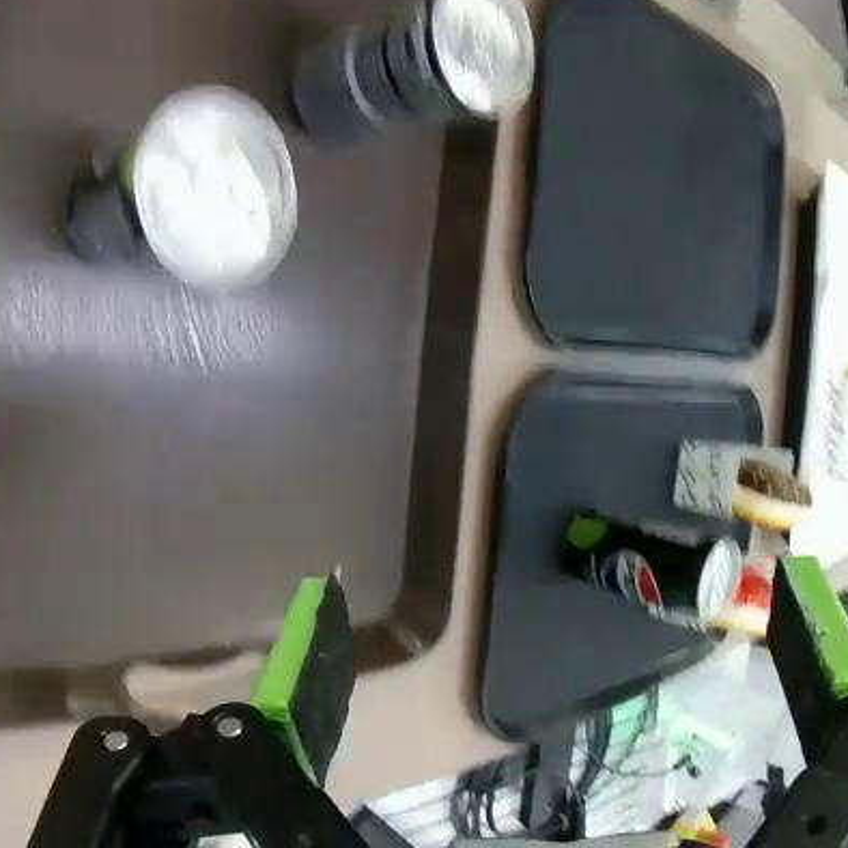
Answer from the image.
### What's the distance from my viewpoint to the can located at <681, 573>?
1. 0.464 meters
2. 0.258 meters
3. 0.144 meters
1.

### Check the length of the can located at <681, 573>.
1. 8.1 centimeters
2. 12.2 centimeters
2.

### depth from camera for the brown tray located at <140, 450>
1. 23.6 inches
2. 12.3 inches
2.

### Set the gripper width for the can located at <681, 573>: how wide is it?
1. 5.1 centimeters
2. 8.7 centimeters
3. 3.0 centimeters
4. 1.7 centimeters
1.

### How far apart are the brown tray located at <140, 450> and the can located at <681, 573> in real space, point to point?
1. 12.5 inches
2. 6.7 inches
1.

